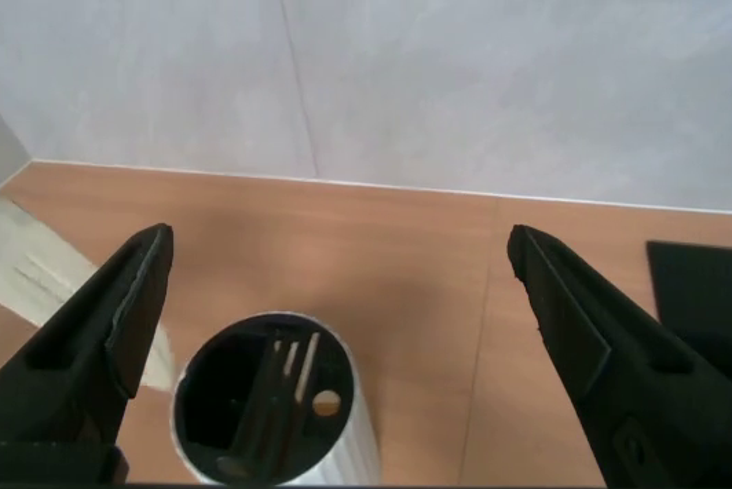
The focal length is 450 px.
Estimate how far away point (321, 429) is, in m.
0.310
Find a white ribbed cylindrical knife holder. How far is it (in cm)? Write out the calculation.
Location: (271, 418)
Edge pixels: (175, 398), (363, 398)
Size in pixels = 363 - 175 = 188 px
Actual size ≈ 14.0 cm
Depth = focal length * actual size / size in pixels = 450 * 14.0 / 188 = 33.5 cm
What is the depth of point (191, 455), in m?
0.305
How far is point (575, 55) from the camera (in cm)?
54.2
